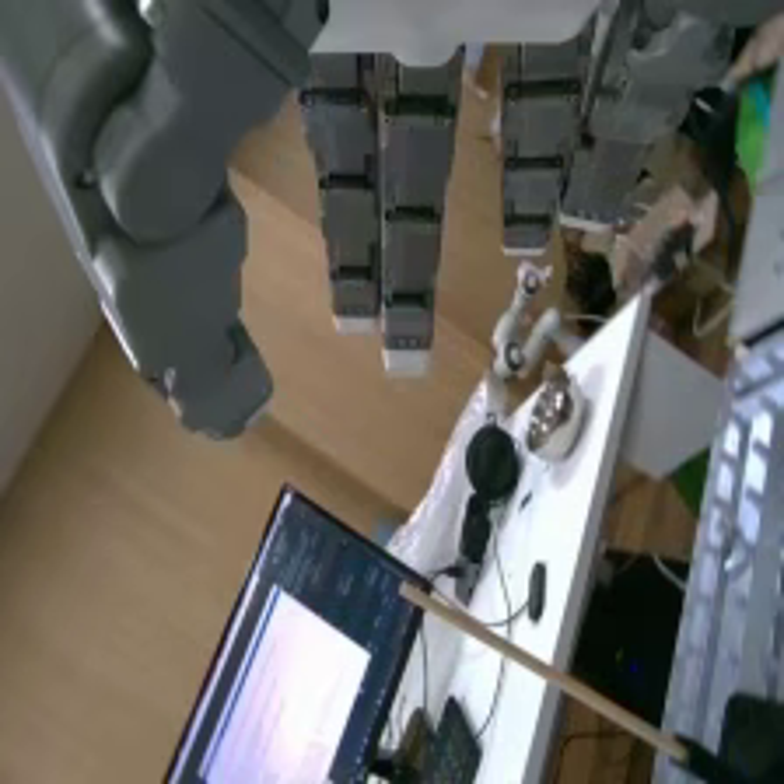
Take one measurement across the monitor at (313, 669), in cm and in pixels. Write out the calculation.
Actual size: about 31.6 cm
Edge pixels: (226, 634), (389, 699)
Size in the image = sqrt((389 - 226)^2 + (699 - 634)^2) = 175 px
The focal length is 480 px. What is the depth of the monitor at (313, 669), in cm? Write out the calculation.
Depth = focal length * actual size / size in the image = 480 * 31.6 / 175 = 86.7 cm
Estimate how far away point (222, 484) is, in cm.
256.6
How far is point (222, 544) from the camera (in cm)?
251.2
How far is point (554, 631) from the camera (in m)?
0.580
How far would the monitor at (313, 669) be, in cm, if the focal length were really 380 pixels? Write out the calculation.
Depth = focal length * actual size / size in the image = 380 * 31.6 / 175 = 68.6 cm
